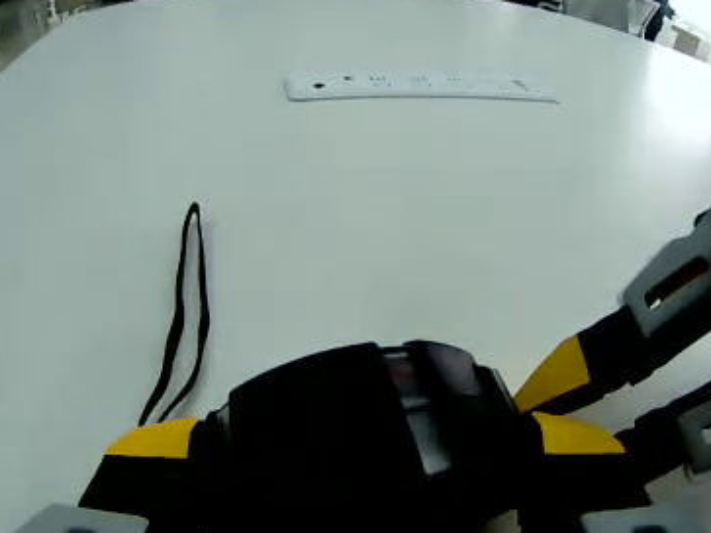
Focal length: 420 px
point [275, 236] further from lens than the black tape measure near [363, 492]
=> yes
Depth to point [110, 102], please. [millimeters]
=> Looks like 327 millimeters.
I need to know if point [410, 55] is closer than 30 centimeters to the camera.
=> no
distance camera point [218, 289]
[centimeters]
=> Estimated at 19.8 centimeters.
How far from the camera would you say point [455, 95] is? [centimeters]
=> It's 37.5 centimeters away.
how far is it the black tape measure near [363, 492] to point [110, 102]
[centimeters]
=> Around 40.3 centimeters.
